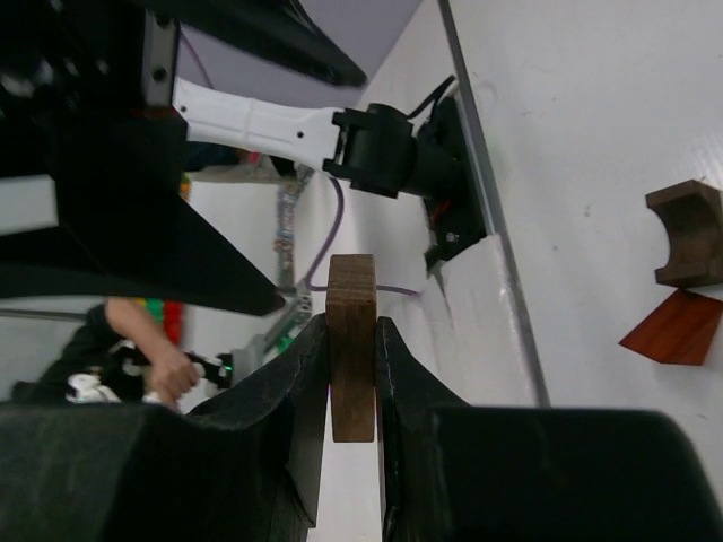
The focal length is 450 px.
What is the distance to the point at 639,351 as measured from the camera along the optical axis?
0.865 feet

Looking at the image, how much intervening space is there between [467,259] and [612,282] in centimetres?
16.4

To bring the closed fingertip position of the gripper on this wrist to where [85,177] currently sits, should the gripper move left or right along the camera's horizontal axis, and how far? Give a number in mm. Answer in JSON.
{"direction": "left", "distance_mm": 101}

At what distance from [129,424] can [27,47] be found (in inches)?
6.01

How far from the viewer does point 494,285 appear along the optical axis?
0.433 m

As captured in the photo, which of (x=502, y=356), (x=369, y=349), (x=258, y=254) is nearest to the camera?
(x=369, y=349)

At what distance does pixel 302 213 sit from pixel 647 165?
78.2 centimetres

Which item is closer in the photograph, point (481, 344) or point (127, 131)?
point (127, 131)

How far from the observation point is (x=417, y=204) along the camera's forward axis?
1.982ft

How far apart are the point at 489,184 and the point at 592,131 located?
0.393 feet

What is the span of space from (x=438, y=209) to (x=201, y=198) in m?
2.347

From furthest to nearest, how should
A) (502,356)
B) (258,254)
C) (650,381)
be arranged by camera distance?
1. (258,254)
2. (502,356)
3. (650,381)

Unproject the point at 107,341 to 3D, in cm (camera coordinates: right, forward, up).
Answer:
(-49.1, 82.4, -13.7)

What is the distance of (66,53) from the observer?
146 millimetres

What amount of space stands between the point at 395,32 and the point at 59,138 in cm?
63.6

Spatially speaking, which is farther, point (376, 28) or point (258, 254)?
point (258, 254)

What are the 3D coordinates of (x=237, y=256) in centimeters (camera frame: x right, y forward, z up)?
(-5.5, 18.3, 0.5)

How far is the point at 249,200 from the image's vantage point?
2568 mm

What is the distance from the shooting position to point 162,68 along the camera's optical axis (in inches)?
6.56

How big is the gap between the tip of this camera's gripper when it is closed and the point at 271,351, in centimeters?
95.9

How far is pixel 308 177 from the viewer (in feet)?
3.295

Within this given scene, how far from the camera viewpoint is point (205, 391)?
105.2cm

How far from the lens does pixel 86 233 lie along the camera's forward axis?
16.5 cm

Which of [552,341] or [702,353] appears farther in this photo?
[552,341]

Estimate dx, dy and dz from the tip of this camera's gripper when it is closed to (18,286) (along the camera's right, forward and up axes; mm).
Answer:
(-116, 3, 12)

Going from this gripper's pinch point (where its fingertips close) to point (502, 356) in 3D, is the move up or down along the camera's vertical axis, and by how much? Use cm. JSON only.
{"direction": "down", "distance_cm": 6.3}

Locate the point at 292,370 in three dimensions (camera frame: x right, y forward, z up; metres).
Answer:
(-0.017, 0.094, -0.022)
